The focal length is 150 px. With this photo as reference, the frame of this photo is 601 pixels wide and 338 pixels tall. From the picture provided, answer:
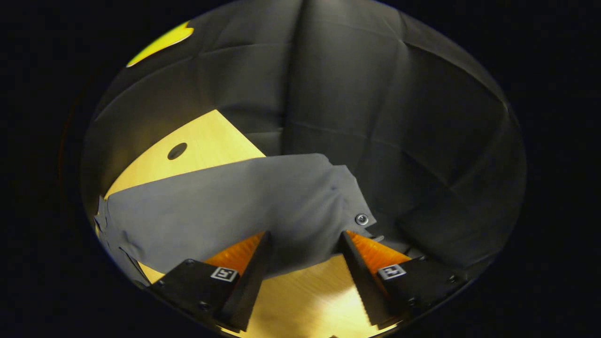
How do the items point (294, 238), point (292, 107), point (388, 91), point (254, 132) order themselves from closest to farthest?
point (294, 238), point (388, 91), point (292, 107), point (254, 132)

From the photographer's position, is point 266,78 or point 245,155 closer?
point 245,155

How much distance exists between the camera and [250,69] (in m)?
0.330

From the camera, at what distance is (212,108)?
14.77 inches

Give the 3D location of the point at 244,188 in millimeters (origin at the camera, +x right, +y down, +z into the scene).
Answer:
(-73, 22, 183)

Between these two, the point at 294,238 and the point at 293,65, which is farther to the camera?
the point at 293,65

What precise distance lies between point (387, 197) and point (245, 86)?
622mm

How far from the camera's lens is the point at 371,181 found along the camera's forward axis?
460 millimetres

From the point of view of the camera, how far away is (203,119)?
0.370 m

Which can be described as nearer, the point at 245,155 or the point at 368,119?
the point at 245,155

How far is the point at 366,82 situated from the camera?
29.3 cm

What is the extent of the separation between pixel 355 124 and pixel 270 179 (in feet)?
1.048

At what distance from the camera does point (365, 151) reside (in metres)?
0.422

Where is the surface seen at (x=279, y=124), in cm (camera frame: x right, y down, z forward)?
(-8.4, -21.2, 54.5)

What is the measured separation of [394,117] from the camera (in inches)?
12.59

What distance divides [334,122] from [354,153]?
0.126m

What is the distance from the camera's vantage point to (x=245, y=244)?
102 millimetres

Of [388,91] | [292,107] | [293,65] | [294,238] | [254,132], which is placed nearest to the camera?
[294,238]

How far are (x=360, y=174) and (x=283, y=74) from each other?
17.83 inches

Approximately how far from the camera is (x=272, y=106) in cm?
47.5

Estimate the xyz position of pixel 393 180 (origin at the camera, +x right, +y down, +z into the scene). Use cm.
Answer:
(29.2, 2.7, 41.3)

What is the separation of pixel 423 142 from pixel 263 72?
0.518 metres

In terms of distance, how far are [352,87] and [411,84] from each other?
0.162 m
